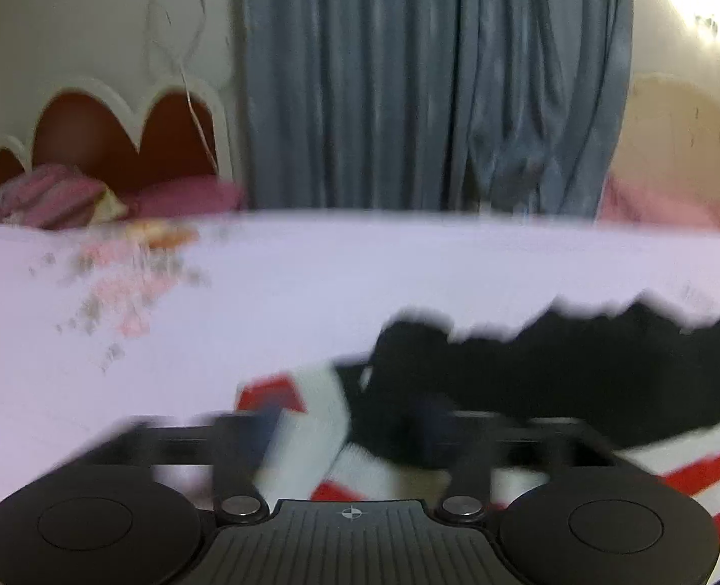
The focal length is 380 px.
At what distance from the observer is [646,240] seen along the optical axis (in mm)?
367

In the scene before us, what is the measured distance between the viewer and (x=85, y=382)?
0.625 ft

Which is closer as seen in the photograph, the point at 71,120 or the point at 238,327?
the point at 238,327

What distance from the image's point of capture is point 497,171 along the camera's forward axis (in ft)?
4.059

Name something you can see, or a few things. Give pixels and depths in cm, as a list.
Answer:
- pale floral bedsheet (302, 285): 28.8 cm

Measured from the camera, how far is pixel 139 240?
13.22 inches

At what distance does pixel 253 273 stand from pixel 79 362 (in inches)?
6.14

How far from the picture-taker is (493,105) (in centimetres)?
115.3

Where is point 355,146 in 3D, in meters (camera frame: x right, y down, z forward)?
(-0.014, -0.500, 1.242)

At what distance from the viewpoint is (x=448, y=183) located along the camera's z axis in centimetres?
132.2

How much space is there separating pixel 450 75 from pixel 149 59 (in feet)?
3.524

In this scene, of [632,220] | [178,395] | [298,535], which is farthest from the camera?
[632,220]

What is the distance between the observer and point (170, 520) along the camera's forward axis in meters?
0.051

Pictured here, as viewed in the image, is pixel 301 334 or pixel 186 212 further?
pixel 186 212

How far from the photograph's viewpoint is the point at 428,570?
46mm

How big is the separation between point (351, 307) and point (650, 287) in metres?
0.281

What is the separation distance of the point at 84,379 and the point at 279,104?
1177 mm

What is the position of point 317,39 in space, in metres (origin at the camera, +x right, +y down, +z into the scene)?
(-0.134, -0.832, 1.041)
